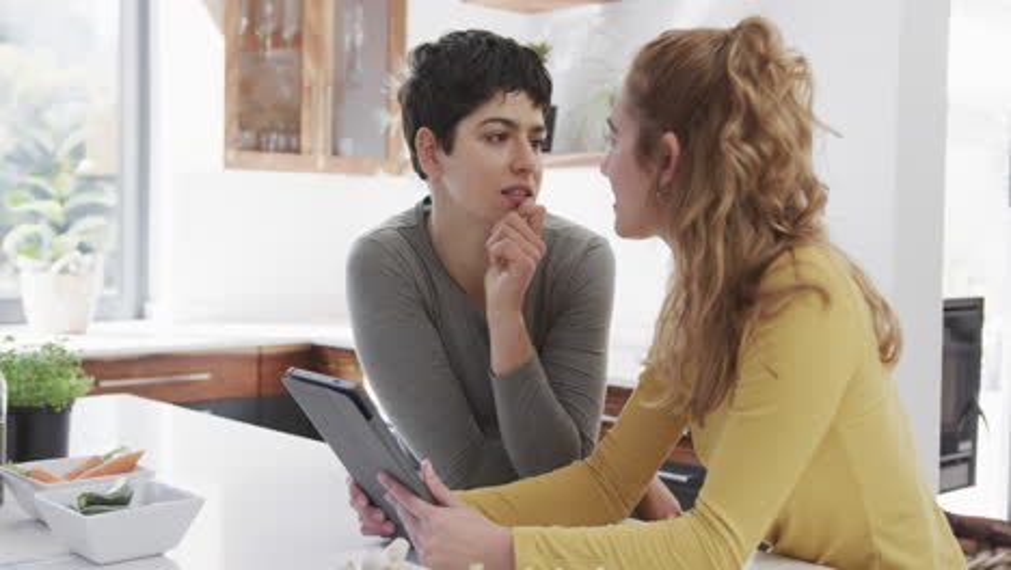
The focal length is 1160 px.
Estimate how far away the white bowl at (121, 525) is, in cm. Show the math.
Edge pixels: (41, 516), (205, 501)
Real span ≈ 19.5 cm
Apparent span = √((205 − 41)² + (516 − 501)²) = 165 px
Depth = focal length × real span ÷ apparent span = 1160 × 19.5 ÷ 165 = 137.1 cm
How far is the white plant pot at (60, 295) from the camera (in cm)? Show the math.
Edge pixels: (19, 288), (101, 288)
Real span ≈ 27.8 cm
Apparent span = 101 − 19 = 82 px
Depth = focal length × real span ÷ apparent span = 1160 × 27.8 ÷ 82 = 393.3 cm
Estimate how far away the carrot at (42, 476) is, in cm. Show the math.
Edge pixels: (28, 470), (58, 481)
Real span ≈ 4.2 cm
Apparent span = √((58 − 28)² + (481 − 470)²) = 32 px
Depth = focal length × real span ÷ apparent span = 1160 × 4.2 ÷ 32 = 152.2 cm
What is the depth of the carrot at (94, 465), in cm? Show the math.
Edge pixels: (65, 479), (124, 446)
Real span ≈ 9.3 cm
Apparent span = √((124 − 65)² + (479 − 446)²) = 68 px
Depth = focal length × real span ÷ apparent span = 1160 × 9.3 ÷ 68 = 158.6 cm
